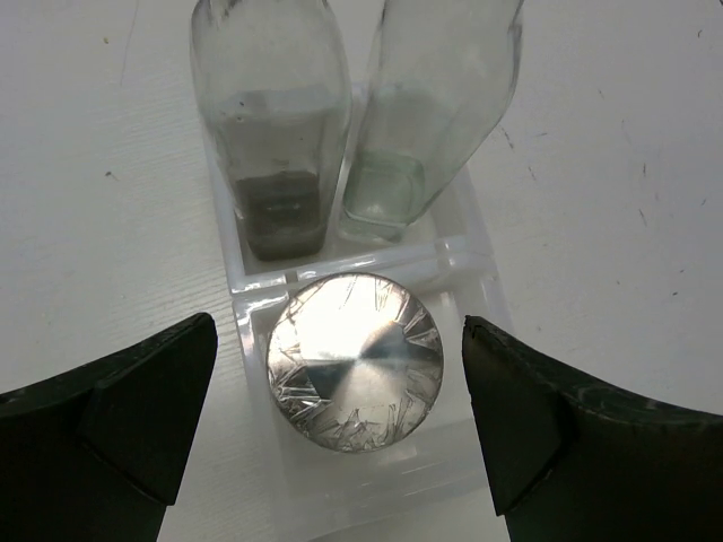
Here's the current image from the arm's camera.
Is the silver-lidded shaker more than 4 cm in width?
yes
